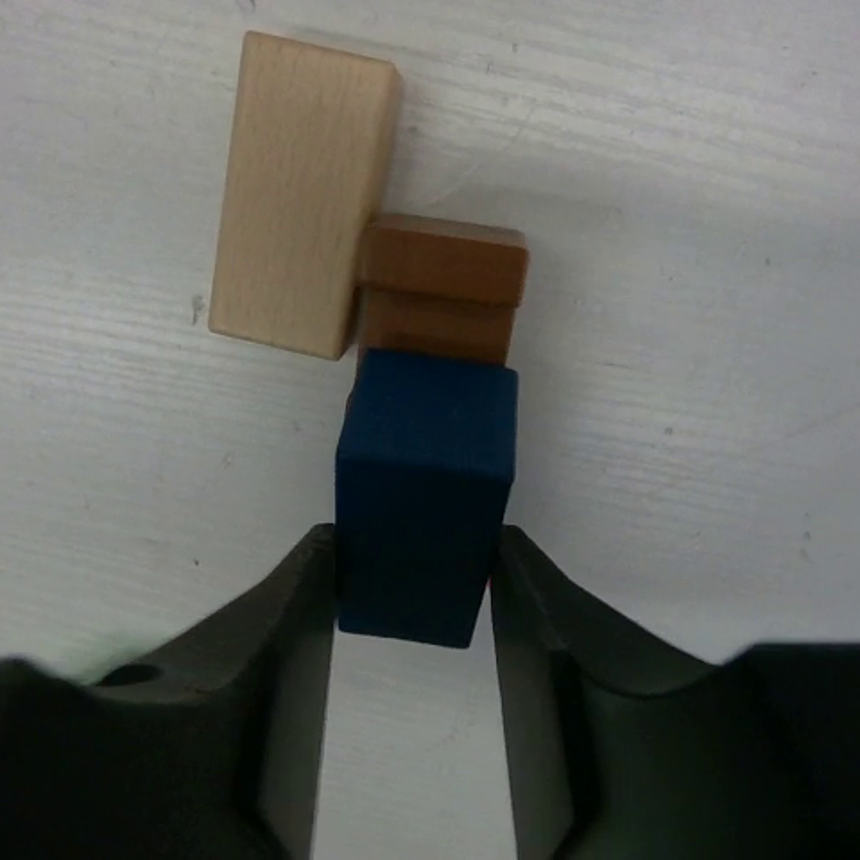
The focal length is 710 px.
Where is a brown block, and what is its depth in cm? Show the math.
Position in the image: (439, 258)
Edge pixels: (364, 247), (526, 270)
Apparent span = √((526 - 364)² + (270 - 247)²) = 164 px
Physical span ≈ 3.0 cm
Distance from the camera = focal length · physical span / apparent span = 710 · 3.0 / 164 = 13.0 cm
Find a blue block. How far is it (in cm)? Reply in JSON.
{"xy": [423, 464], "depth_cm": 12.0}
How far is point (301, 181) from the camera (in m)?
0.135
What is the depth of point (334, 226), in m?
0.137
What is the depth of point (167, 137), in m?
0.147
